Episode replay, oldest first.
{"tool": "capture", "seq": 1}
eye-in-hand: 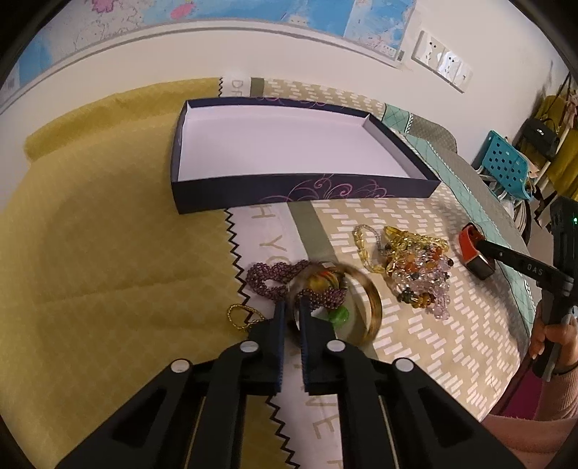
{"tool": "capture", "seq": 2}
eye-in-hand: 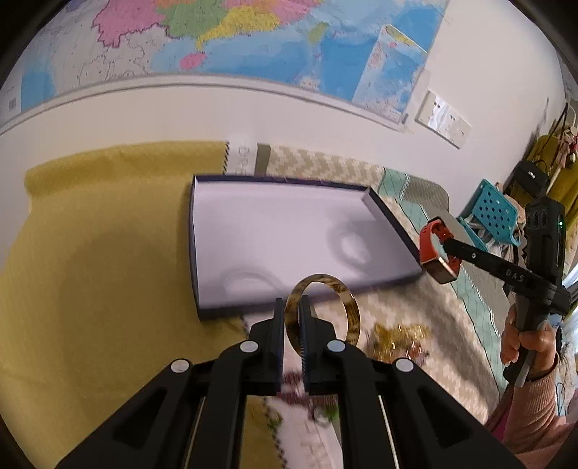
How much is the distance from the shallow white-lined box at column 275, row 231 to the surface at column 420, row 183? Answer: I'd say 47.7 centimeters.
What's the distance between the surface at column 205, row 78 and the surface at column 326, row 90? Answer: approx 19.6 centimeters
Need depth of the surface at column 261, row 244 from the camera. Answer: That's 24.9 centimeters.
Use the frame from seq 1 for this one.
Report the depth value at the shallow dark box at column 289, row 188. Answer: Somewhere near 17.0 centimeters.
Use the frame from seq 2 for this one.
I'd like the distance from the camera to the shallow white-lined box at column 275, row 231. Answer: It's about 27.0 centimeters away.
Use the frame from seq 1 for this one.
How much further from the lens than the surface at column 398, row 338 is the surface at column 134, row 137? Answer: Around 7.9 centimeters, I think.
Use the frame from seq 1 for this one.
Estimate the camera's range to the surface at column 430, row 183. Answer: 22.3 centimeters from the camera.
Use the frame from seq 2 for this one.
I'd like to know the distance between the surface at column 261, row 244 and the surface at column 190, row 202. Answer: The distance is about 9.5 centimeters.
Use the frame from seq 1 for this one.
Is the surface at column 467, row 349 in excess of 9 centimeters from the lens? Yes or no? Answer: Yes.
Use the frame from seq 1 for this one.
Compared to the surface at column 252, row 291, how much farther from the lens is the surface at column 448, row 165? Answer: Around 23.0 centimeters deeper.
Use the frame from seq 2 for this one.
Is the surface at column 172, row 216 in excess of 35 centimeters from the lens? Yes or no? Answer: No.
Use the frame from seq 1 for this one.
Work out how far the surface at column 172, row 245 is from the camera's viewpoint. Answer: I'd say 13.9 centimeters.
